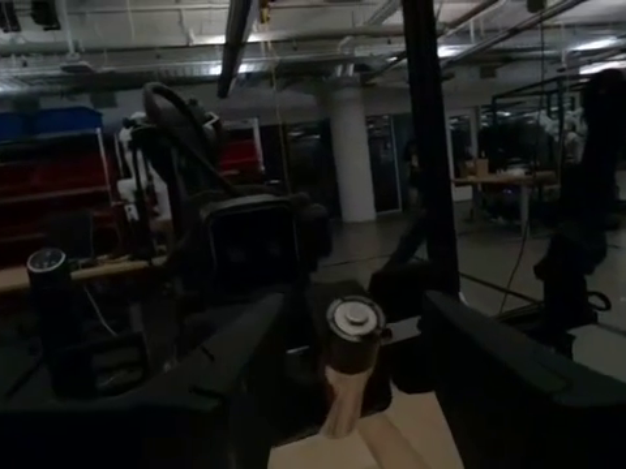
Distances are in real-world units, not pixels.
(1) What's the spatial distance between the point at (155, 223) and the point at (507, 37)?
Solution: Approximately 465.0 centimeters
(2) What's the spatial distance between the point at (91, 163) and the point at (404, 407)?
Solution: Approximately 374.6 centimeters
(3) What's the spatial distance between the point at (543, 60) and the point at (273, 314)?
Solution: Approximately 602.1 centimeters
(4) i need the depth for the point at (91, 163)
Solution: Approximately 360.2 centimeters
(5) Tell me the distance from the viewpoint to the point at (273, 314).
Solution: Approximately 8.9 centimeters
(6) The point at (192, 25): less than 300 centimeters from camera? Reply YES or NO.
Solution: NO
